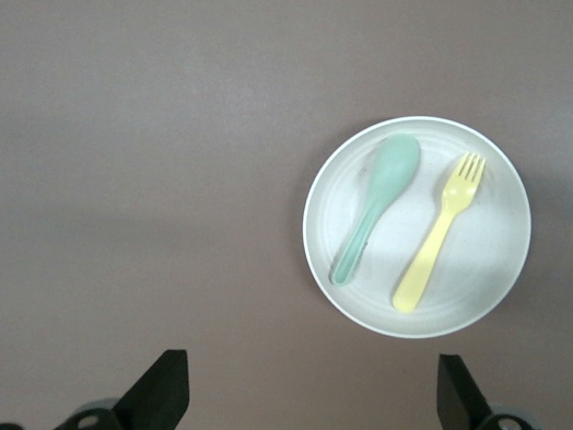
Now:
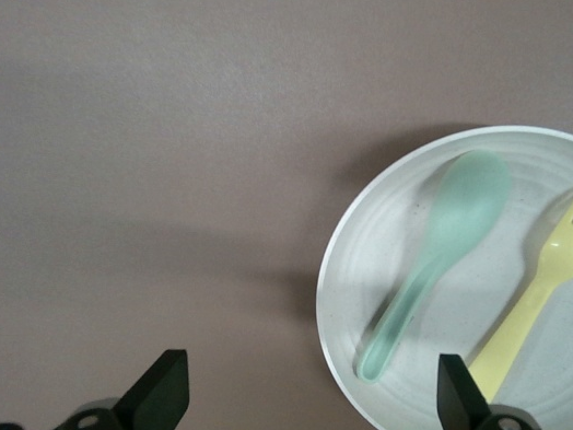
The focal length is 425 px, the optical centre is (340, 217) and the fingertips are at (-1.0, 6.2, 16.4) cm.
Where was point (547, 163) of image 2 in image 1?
[442, 139]
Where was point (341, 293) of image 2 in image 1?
[319, 228]
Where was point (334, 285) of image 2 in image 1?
[314, 222]
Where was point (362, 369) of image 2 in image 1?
[334, 277]
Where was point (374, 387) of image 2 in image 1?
[343, 291]
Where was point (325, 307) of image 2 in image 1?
[309, 237]
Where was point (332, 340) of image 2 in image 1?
[314, 258]
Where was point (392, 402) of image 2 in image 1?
[355, 300]
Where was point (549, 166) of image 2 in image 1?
[444, 141]
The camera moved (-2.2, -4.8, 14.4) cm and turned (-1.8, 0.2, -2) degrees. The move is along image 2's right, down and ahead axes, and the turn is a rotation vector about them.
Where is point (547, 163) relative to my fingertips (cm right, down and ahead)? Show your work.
Same point in image 1: (442, 139)
Lens distortion: small
With the camera's turn undone = (442, 139) rotated by (1.8, -0.2, 2) degrees = (444, 129)
Disparity in x = 444 - 547 = -103 px
Pixels from centre = 444 - 340 = 104 px
Depth = (focal length * move right - pixels from centre * move ahead) / disparity = (425 * (-2.2) - 104 * 14.4) / (-103) = (-935 - 1497.6) / (-103) = -2432.6 / (-103) = 23.6 cm
Right of the camera = (x - centre x) * depth / focal length = (547 - 340) * 23.6 / 425 = 11.5 cm
Down from the camera = (y - centre y) * depth / focal length = (163 - 217) * 23.6 / 425 = -3.0 cm
Offset = (right, down, depth) - fingertips = (11.5, -3.0, 23.6) - (-1.0, 6.2, 16.4) = (12.5, -9.2, 7.2) cm
Would the fingertips close on that exact spot? no
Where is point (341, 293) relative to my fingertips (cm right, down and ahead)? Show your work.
Same point in image 1: (319, 228)
Lens distortion: small
With the camera's turn undone = (319, 228) rotated by (1.8, -0.2, 2) degrees = (317, 214)
Disparity in y = 214 - 293 = -79 px
Pixels from centre = 214 - 217 = -3 px
Depth = (focal length * move down - pixels from centre * move ahead) / disparity = (425 * (-4.8) - (-3) * 14.4) / (-79) = (-2040 - (-43.2)) / (-79) = -1996.8 / (-79) = 25.3 cm
Right of the camera = (x - centre x) * depth / focal length = (341 - 340) * 25.3 / 425 = 0.1 cm
Down from the camera = (y - centre y) * depth / focal length = (293 - 217) * 25.3 / 425 = 4.5 cm
Offset = (right, down, depth) - fingertips = (0.1, 4.5, 25.3) - (-1.0, 6.2, 16.4) = (1.1, -1.7, 8.9) cm
Would the fingertips close on that exact spot? no
